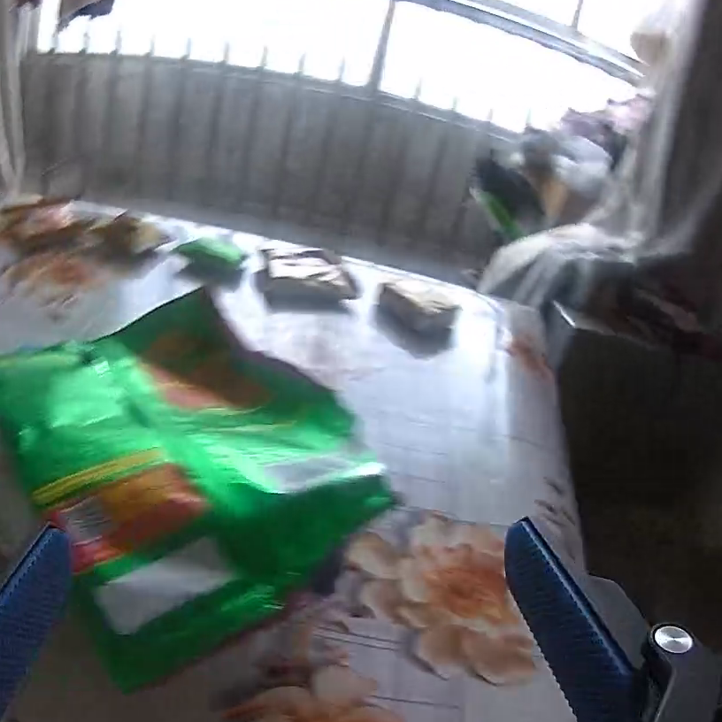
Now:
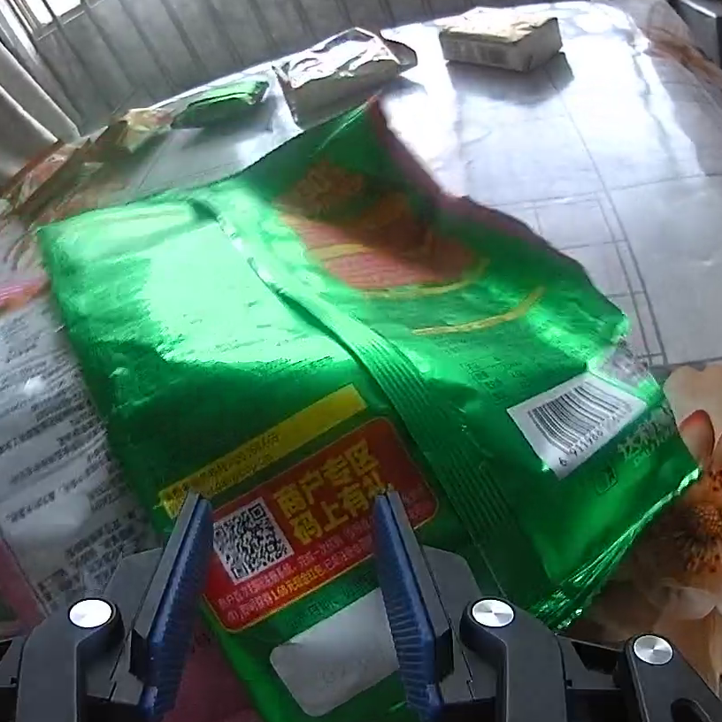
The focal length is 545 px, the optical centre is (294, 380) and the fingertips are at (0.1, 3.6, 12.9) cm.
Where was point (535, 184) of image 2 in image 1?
[410, 410]
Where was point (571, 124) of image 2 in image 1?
[439, 379]
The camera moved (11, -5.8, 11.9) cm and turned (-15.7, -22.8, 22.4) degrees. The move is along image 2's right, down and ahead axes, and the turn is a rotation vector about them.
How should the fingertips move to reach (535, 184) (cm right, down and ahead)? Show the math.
Same point in image 1: (410, 410)
Lens distortion: too large to triangulate
Depth ≈ 22.2 cm
Right of the camera ≈ 11.1 cm
Down from the camera ≈ -9.0 cm
Offset = (right, down, depth) - fingertips = (11.1, -9.0, 22.2) - (0.1, 3.6, 12.9) = (11.0, -12.6, 9.3) cm
Between the fingers? no
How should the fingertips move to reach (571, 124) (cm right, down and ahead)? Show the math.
Same point in image 1: (439, 379)
Lens distortion: too large to triangulate
Depth ≈ 23.9 cm
Right of the camera ≈ 14.7 cm
Down from the camera ≈ -13.6 cm
Offset = (right, down, depth) - fingertips = (14.7, -13.6, 23.9) - (0.1, 3.6, 12.9) = (14.6, -17.2, 11.0) cm
Between the fingers? no
